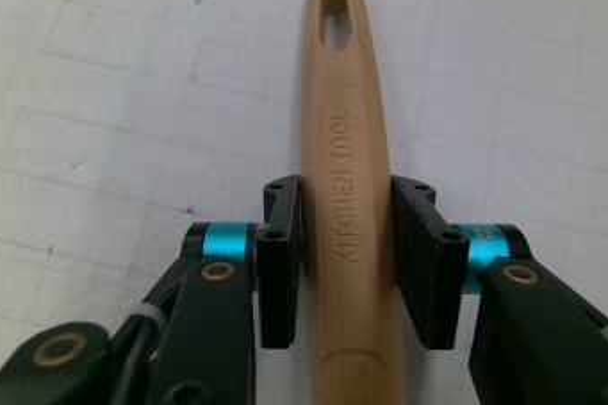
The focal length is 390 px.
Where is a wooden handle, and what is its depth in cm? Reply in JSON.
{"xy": [353, 318], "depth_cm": 7.8}
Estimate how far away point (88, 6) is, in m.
0.124
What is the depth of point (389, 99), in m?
0.119
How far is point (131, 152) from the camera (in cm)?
11.4
